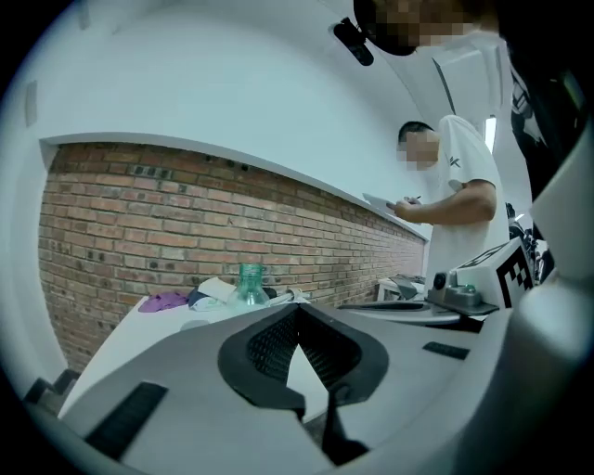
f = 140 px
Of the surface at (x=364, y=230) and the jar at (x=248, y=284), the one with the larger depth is the surface at (x=364, y=230).
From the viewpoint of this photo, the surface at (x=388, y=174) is 125.1 centimetres away.
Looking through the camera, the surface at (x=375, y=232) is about 130.1 centimetres away.
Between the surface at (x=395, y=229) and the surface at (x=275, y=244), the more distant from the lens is the surface at (x=395, y=229).
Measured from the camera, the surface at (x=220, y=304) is 49.0 centimetres away.
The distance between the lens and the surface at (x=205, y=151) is 49.7 centimetres.
